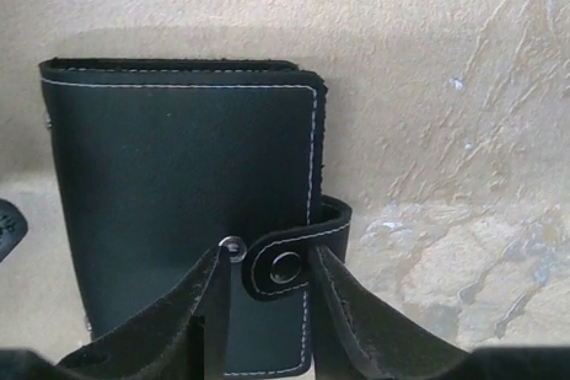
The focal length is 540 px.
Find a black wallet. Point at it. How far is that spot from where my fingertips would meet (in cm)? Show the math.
Where the fingertips would meet: at (268, 256), depth ≈ 15.0 cm
Black wallet: at (186, 137), depth ≈ 14.4 cm
Ahead = object depth − fingertip depth = 14.4 − 15.0 = -0.6 cm
Right of the fingertips ≈ -2.2 cm
Down from the fingertips ≈ -3.3 cm
Straight-line distance = √(ahead² + right² + down²) = √((-0.6)² + (-2.2)² + (-3.3)²) = 4.0 cm
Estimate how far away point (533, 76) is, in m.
0.151
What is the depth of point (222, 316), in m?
0.128
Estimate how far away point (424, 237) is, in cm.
17.7
